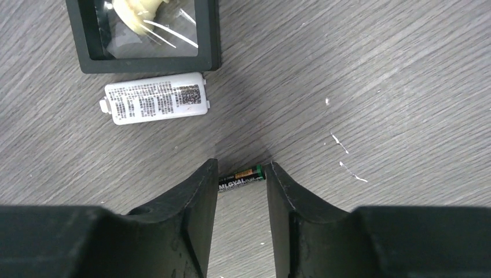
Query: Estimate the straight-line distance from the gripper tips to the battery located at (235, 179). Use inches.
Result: Something like 0.4 inches.
